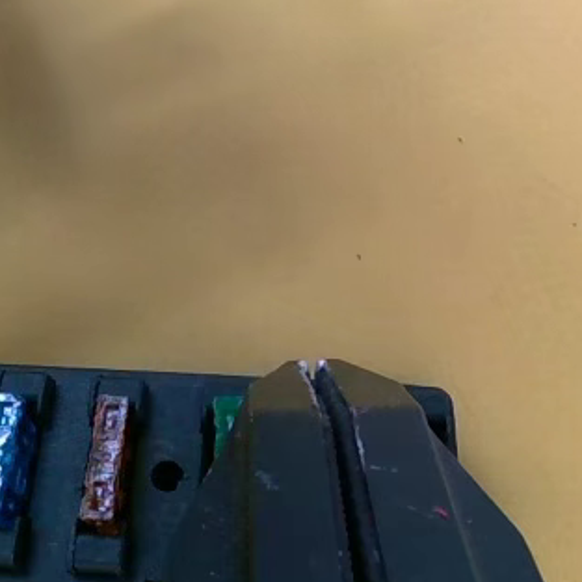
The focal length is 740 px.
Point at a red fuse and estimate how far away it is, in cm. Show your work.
Position in the image: (103, 504)
Endpoints: (99, 532), (111, 397)
Size in pixels = sqrt((111 - 99)**2 + (532 - 397)**2) = 136 px
Actual size ~ 2.1 cm
Distance = focal length * actual size / size in pixels = 740 * 2.1 / 136 = 11.4 cm
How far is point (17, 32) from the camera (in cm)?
17.7
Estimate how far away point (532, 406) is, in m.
0.137
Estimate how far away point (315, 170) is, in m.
0.160
